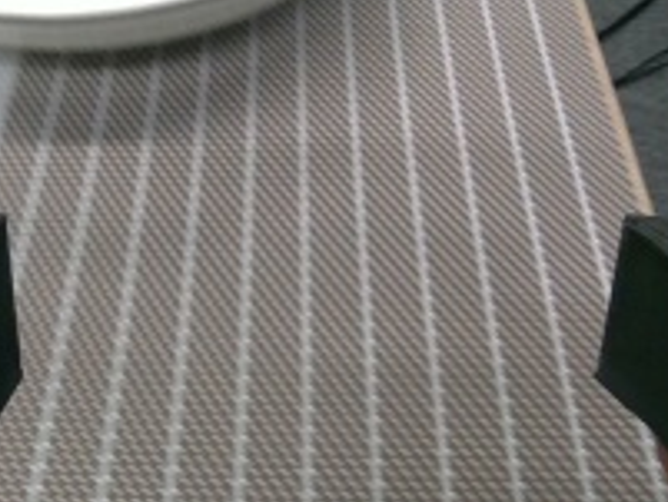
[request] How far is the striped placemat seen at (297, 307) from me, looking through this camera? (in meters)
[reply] 0.155 meters
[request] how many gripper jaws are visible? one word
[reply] two
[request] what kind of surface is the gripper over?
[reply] brown-grey woven fabric with white stripes
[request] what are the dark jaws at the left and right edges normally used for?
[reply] gripping and picking up objects
